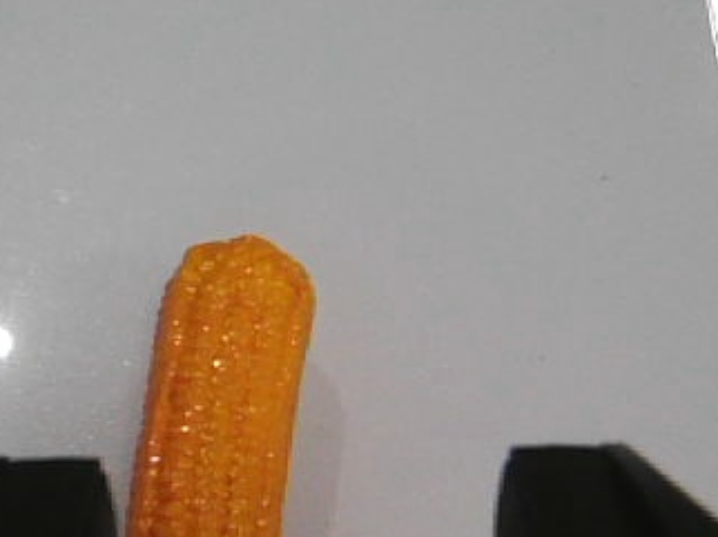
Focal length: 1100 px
Query: Give me the depth of the spot at pixel (389, 520). (Unit: centimetres) Digits only.
Result: 32.3
Query: Next: the spot at pixel (27, 350) or the spot at pixel (88, 477), which is closer to the camera?
Result: spot at pixel (88, 477)
Query: Say which is more distant from the camera: the spot at pixel (224, 464) or the spot at pixel (114, 108).
Result: spot at pixel (114, 108)
Query: How far away does the spot at pixel (429, 114) sit from the point where this was shot? (Unit: centimetres) Digits only.
Result: 41.5
Query: Distance of the spot at pixel (592, 428) from the lens? (Unit: centimetres) Digits only.
Result: 34.8
Query: If you stretched a string from the spot at pixel (224, 464) straight to the spot at pixel (429, 114), how long would it be? (Unit: centimetres) Digits only.
Result: 18.0
